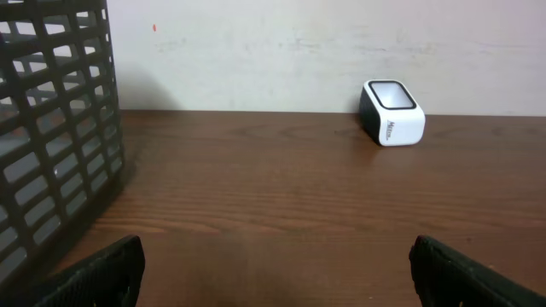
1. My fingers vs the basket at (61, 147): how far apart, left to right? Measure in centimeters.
left 20 cm
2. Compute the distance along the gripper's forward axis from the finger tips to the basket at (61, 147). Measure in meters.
roughly 0.17 m
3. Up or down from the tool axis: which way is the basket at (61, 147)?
down
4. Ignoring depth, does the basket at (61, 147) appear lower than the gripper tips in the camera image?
no
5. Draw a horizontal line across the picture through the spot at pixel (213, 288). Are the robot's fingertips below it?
no
